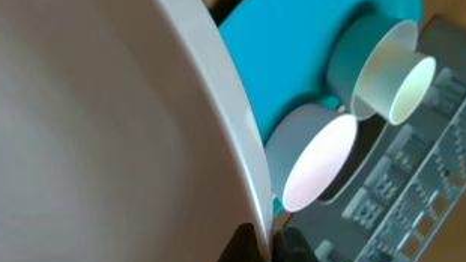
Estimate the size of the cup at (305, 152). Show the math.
Actual size ≈ 9.7 cm
Edge pixels: (278, 196), (331, 112)
Apparent size = √((331 - 278)² + (196 - 112)²) = 99 px
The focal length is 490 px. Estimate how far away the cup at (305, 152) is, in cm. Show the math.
Depth = focal length × actual size / apparent size = 490 × 9.7 / 99 = 48.0 cm
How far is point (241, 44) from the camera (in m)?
0.395
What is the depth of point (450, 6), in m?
0.736
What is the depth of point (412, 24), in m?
0.518
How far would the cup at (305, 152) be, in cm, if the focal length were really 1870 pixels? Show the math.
Depth = focal length × actual size / apparent size = 1870 × 9.7 / 99 = 183.2 cm
